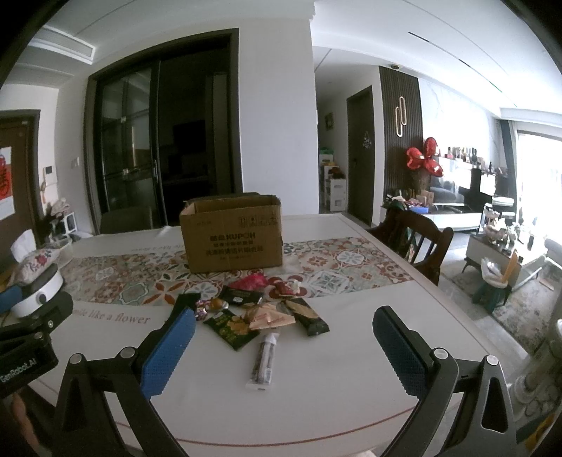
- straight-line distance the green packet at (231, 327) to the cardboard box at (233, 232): 8.7 inches
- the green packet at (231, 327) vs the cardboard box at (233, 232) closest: the green packet
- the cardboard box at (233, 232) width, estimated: 8.9 inches
